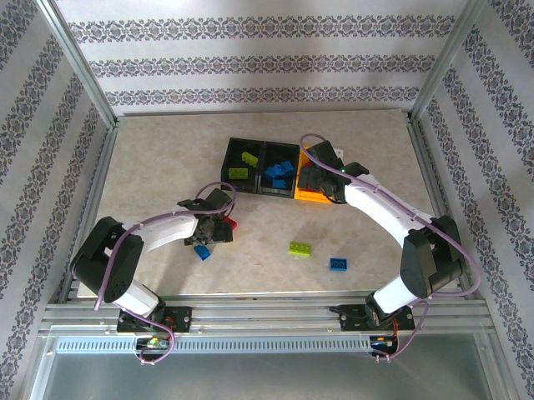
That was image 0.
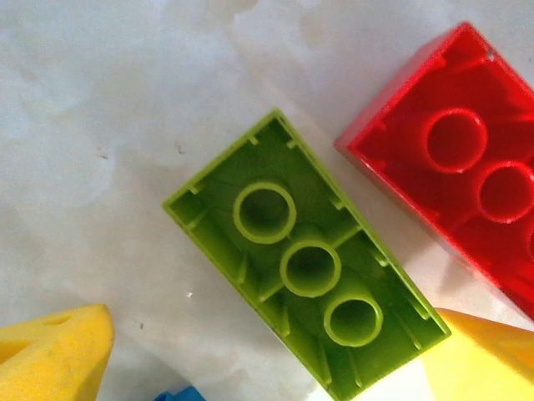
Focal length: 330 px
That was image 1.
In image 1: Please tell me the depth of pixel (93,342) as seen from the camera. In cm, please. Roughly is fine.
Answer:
Approximately 8 cm.
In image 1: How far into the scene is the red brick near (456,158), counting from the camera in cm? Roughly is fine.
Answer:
Approximately 7 cm.
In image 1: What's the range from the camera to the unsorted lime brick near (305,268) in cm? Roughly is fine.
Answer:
Approximately 8 cm.
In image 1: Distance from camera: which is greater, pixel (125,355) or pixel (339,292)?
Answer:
Pixel (125,355).
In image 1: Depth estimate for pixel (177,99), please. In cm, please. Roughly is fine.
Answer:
Approximately 9 cm.
